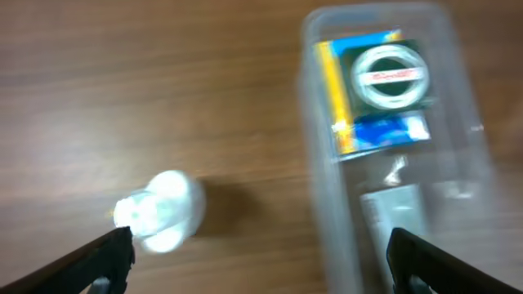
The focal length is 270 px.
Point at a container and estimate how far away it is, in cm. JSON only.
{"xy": [321, 188], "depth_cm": 30.2}
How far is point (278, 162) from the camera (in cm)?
30.5
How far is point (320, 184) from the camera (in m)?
0.303
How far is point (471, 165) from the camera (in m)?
0.317
